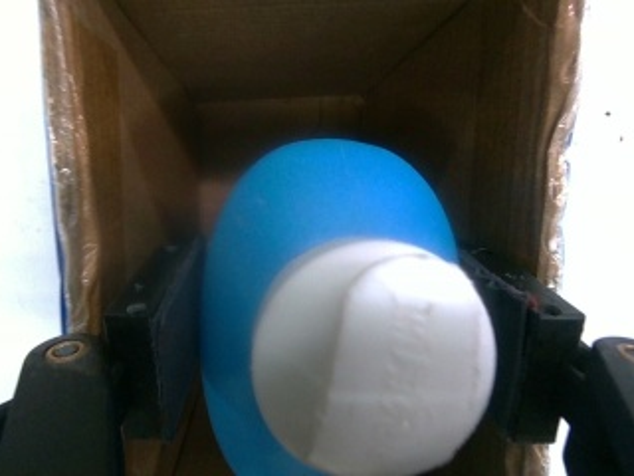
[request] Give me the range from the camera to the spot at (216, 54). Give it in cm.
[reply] Approximately 14.4 centimetres
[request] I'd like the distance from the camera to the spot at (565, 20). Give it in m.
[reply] Approximately 0.087 metres
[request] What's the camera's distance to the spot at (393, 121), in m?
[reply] Approximately 0.180 metres
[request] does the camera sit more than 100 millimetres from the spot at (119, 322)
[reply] No
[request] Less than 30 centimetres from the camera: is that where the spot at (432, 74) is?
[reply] Yes
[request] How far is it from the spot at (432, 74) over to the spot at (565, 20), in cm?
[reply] Approximately 4.5 centimetres
